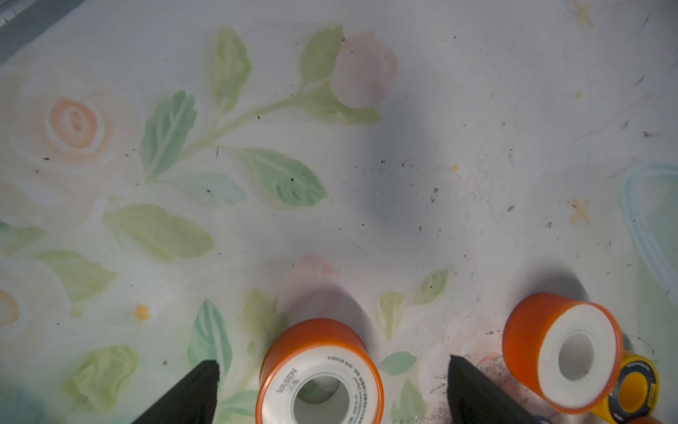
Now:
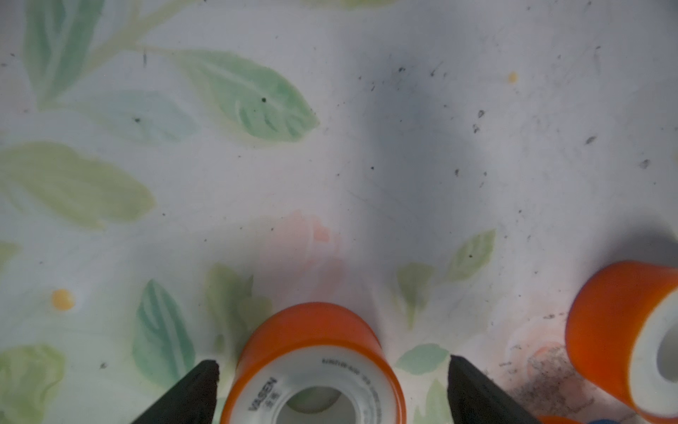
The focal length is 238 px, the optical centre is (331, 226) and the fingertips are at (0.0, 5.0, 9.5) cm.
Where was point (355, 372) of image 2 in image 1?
[349, 366]
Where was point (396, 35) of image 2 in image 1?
[379, 140]
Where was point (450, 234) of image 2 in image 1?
[416, 271]
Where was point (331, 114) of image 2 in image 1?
[336, 189]
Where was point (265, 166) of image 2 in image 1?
[291, 222]
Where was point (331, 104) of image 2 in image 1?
[336, 183]
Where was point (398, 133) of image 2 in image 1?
[380, 202]
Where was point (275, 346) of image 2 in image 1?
[296, 346]
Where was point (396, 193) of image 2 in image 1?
[379, 242]
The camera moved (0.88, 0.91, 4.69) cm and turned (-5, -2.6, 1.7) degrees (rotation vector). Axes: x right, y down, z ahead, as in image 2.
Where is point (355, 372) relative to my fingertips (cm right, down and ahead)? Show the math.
Match in image 1: (349, 366)
Lens distortion: small, but non-square pixels can throw off triangulation
Depth by eye ≈ 8.9 cm
Right of the camera ≈ 0.9 cm
Down from the camera ≈ 5.1 cm
From the fingertips = (right, down, depth) − fingertips = (0.9, 5.1, 8.9) − (0.0, 5.0, 9.5) = (0.9, 0.1, -0.6) cm
Is that point where the fingertips would close? yes
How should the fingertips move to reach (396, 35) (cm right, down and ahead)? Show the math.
Match in image 1: (379, 140)
Lens distortion: small
Without the rotation = (379, 140) rotated by (5, 2.6, -1.7) degrees = (389, 113)
Shift in y = 113 − 35 = 78 px
Pixels from centre = 113 − 226 = -113 px
Depth = (focal length × move down − pixels from centre × move ahead) / shift = (238 × 0.91 − (-113) × 4.69) / 78 = (216.58 − (-529.97)) / 78 = 746.55 / 78 = 9.6 cm
Right of the camera ≈ 2.6 cm
Down from the camera ≈ -7.2 cm
From the fingertips = (right, down, depth) − fingertips = (2.6, -7.2, 9.6) − (0.0, 5.0, 9.5) = (2.6, -12.2, 0.1) cm
Is that point where the fingertips would close? no
